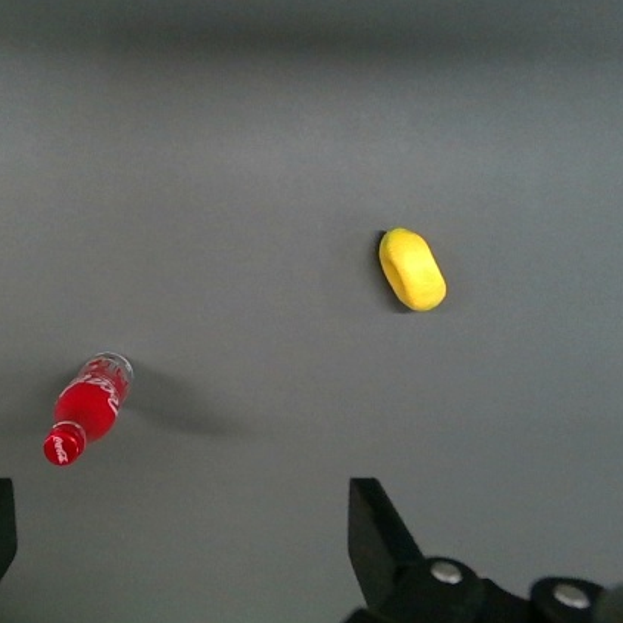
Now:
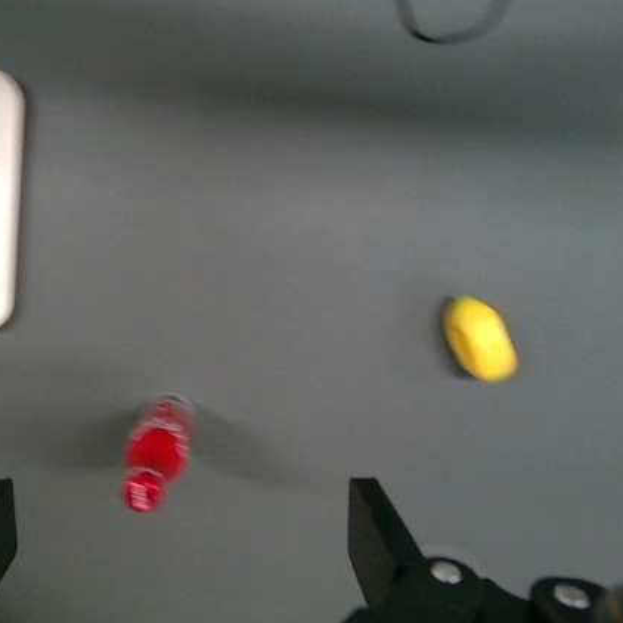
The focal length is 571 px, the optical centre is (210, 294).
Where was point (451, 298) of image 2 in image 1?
[381, 231]
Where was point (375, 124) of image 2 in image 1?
[289, 58]
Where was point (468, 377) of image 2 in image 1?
[405, 309]
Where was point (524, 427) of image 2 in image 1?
[466, 355]
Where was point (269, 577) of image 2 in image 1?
[225, 529]
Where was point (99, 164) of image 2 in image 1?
[10, 123]
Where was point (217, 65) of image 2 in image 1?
[121, 10]
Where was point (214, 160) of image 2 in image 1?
[128, 109]
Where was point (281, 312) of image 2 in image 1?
[210, 260]
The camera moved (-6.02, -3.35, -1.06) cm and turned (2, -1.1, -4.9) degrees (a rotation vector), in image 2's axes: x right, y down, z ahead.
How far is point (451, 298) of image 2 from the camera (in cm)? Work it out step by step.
Match in image 1: (381, 231)
Lens distortion: small
Without the rotation = (381, 231) rotated by (-2, 1.1, 4.9) degrees = (396, 266)
Disparity in x = 396 - 451 = -55 px
Pixels from centre = 396 - 210 = 186 px
Depth = (focal length * move right - pixels from centre * move ahead) / disparity = (571 * (-6.02) - 186 * (-1.06)) / (-55) = (-3437.42 - (-197.16)) / (-55) = -3240.26 / (-55) = 58.9 cm
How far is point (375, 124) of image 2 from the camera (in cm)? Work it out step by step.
Match in image 1: (289, 58)
Lens distortion: small
Without the rotation = (289, 58) rotated by (-2, 1.1, 4.9) degrees = (318, 88)
Disparity in x = 318 - 375 = -57 px
Pixels from centre = 318 - 210 = 108 px
Depth = (focal length * move right - pixels from centre * move ahead) / disparity = (571 * (-6.02) - 108 * (-1.06)) / (-57) = (-3437.42 - (-114.48)) / (-57) = -3322.94 / (-57) = 58.3 cm
